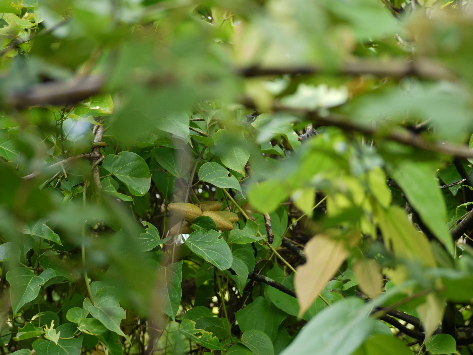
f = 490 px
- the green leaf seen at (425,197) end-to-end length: 12.1 cm
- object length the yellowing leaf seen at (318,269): 10.2 cm
